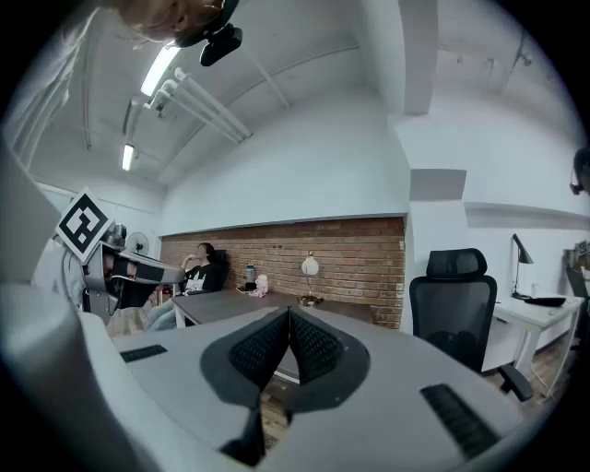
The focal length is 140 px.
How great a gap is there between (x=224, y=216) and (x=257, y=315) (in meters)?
1.746

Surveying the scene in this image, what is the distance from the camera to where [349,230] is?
107.7cm

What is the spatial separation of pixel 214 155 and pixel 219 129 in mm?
687

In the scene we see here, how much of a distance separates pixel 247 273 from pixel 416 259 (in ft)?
4.665

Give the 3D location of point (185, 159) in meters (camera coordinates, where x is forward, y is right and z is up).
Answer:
(2.457, -2.451, 1.767)

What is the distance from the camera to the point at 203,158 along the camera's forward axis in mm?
2317

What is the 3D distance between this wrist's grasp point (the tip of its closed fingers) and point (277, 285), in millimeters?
1250

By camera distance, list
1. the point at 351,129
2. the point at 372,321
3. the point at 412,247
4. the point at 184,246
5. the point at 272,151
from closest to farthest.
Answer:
the point at 412,247, the point at 372,321, the point at 351,129, the point at 272,151, the point at 184,246

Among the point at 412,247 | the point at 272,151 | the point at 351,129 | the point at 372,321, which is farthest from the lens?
the point at 272,151

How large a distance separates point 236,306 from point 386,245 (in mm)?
1139

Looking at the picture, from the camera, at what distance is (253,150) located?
1578 millimetres

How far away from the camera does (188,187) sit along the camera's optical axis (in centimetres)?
236.8

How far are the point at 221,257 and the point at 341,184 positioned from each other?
1.488m

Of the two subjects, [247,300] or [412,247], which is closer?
[412,247]

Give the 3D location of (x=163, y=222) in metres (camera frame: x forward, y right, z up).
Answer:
(2.905, -3.459, 0.399)

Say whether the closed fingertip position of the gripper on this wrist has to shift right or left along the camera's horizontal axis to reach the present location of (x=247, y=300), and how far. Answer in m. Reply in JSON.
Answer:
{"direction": "left", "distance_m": 0.332}

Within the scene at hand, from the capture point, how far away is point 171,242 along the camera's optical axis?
2695mm

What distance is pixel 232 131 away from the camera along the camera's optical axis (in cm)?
158.7

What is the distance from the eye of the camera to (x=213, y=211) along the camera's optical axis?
5.708 feet

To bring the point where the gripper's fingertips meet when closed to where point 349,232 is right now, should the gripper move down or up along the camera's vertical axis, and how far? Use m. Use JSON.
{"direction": "up", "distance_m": 0.092}

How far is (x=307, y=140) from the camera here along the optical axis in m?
1.235

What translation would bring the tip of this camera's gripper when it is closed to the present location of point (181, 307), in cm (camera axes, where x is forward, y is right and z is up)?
(53.5, -65.9, -36.1)

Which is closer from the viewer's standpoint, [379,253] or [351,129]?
[379,253]

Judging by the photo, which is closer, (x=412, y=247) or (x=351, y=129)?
(x=412, y=247)

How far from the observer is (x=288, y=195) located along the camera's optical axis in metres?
1.224

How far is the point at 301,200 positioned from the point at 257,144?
44.11 inches

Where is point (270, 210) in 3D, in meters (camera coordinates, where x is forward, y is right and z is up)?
(1.287, -0.217, 0.253)
